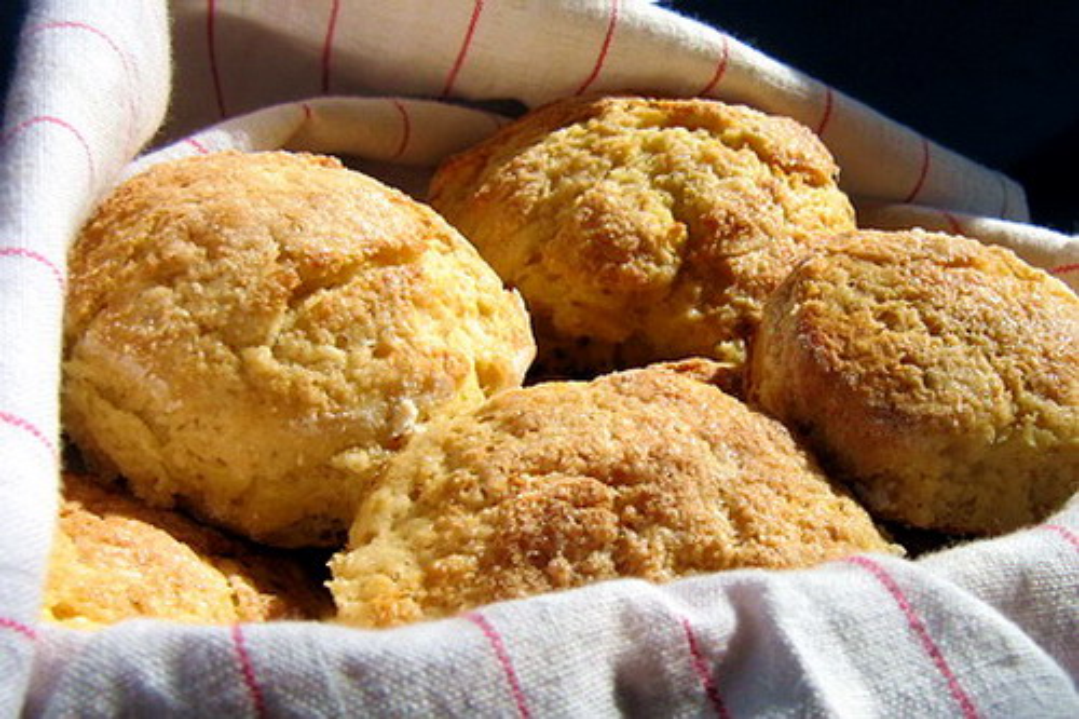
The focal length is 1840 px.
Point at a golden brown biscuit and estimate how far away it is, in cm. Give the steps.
Location: (590, 499)
Edges: (352, 530), (814, 465)
Span in the image = √((814 - 352)² + (530 - 465)²) = 467 px
True span ≈ 6.2 cm
Distance from the camera = focal length × true span / span in the image = 1840 × 6.2 / 467 = 24.4 cm
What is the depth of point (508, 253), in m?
0.305
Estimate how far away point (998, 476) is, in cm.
25.6
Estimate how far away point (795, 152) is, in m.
0.318
